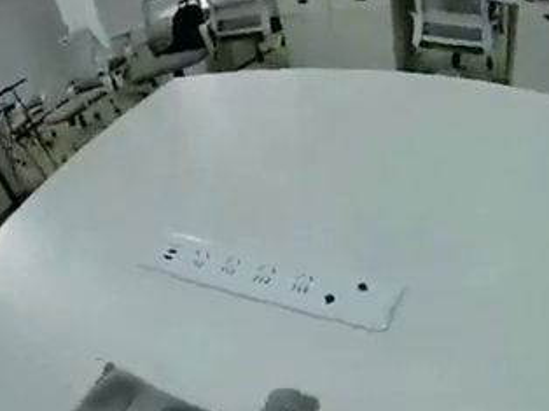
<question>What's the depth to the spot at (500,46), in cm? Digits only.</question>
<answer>198.0</answer>
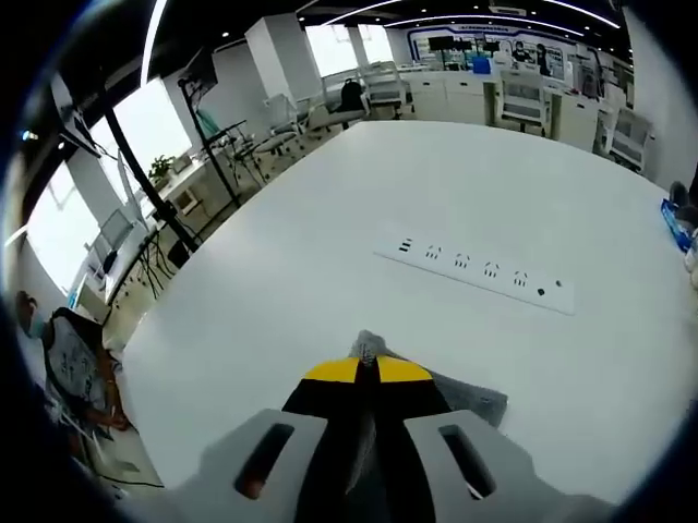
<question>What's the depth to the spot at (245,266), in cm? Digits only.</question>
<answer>39.7</answer>
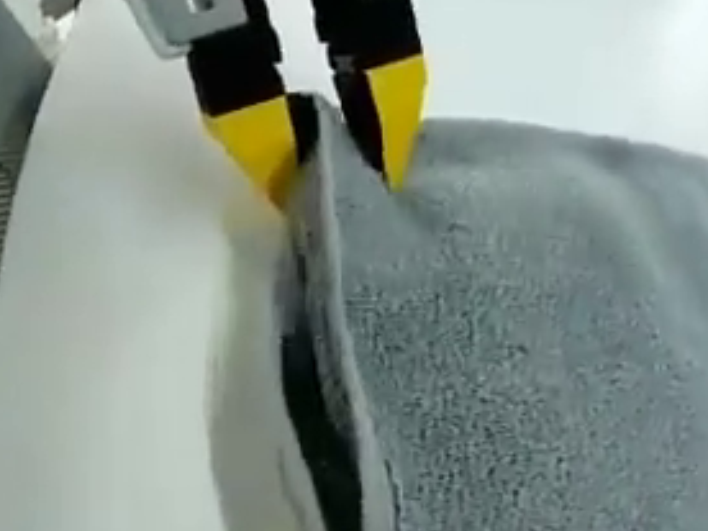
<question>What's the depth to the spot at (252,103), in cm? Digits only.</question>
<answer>15.2</answer>
